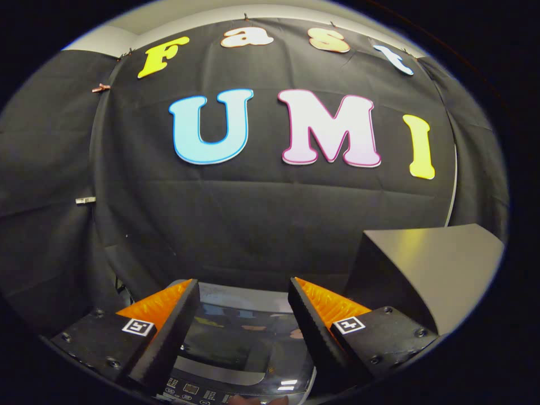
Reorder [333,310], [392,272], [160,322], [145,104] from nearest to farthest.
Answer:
1. [160,322]
2. [333,310]
3. [392,272]
4. [145,104]

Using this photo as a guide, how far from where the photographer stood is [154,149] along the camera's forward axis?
586 mm

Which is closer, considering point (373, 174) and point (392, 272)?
point (392, 272)

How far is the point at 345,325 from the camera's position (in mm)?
65

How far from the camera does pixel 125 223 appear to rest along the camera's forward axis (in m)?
0.653

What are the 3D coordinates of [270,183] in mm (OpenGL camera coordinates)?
(4, 71, -599)

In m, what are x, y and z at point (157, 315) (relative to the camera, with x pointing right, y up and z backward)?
(-0.063, -0.076, -0.072)

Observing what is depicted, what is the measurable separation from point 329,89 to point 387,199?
1.652 ft

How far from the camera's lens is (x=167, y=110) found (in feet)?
1.822

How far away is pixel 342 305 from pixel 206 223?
23.84 inches

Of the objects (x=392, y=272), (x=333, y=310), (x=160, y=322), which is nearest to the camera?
(x=160, y=322)

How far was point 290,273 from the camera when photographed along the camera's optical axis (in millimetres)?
656

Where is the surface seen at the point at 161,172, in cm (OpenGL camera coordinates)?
(-40.6, 13.4, -60.2)

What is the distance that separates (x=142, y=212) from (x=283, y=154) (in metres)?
0.626

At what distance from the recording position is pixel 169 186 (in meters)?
0.611

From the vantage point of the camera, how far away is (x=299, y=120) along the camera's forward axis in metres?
0.556

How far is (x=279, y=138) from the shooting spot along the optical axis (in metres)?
0.571

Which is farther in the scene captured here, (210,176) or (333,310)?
(210,176)

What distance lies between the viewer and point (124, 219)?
650 millimetres

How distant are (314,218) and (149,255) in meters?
0.735

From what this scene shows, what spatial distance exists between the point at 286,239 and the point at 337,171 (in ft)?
1.051

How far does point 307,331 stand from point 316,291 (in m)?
0.039
